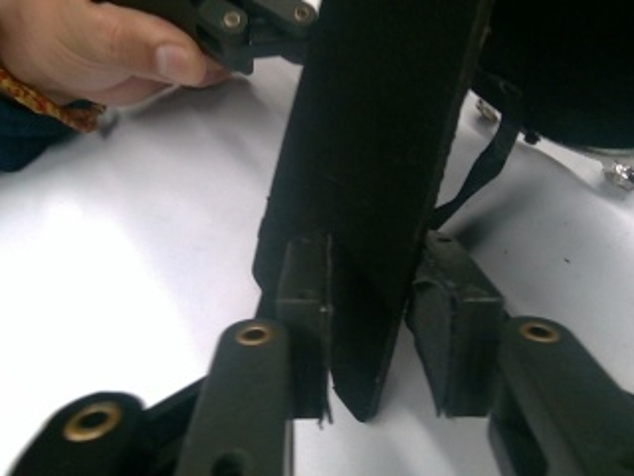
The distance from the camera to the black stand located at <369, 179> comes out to 3.7 in.
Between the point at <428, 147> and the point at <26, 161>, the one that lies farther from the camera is the point at <26, 161>.
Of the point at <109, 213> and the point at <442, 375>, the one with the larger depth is the point at <109, 213>.
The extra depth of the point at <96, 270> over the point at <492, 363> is 4.8 in.
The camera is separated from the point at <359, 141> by 3.8 in.
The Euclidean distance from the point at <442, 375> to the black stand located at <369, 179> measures 1.7 in.
